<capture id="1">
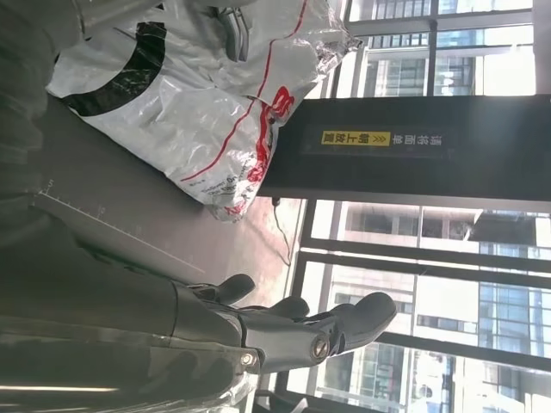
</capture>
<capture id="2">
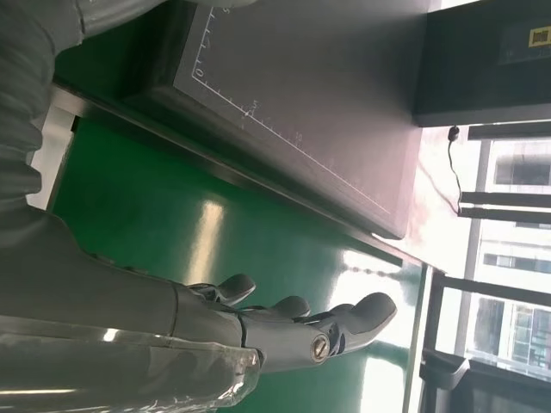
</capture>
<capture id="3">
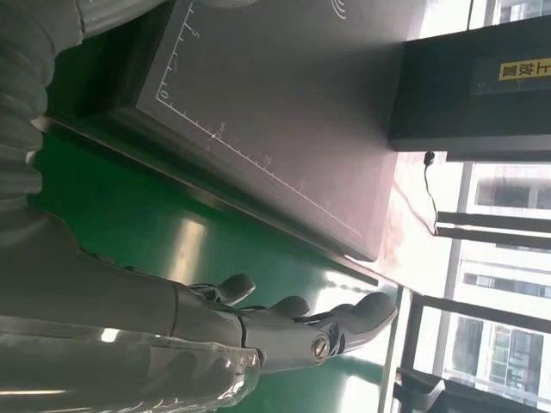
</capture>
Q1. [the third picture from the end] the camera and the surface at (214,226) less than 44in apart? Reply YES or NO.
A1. YES

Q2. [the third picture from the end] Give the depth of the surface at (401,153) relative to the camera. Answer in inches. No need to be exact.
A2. 19in

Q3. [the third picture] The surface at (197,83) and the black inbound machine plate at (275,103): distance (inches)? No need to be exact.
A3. 3in

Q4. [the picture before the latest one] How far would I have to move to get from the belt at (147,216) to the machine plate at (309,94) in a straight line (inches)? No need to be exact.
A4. 6in

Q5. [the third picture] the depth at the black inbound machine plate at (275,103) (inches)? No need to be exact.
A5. 11in

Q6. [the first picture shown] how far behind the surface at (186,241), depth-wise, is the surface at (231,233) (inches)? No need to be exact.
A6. 4in

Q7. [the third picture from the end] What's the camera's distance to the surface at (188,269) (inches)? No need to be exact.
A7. 18in

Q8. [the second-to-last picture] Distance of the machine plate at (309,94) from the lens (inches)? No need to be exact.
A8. 12in

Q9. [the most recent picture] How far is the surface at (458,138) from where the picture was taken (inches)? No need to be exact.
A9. 17in

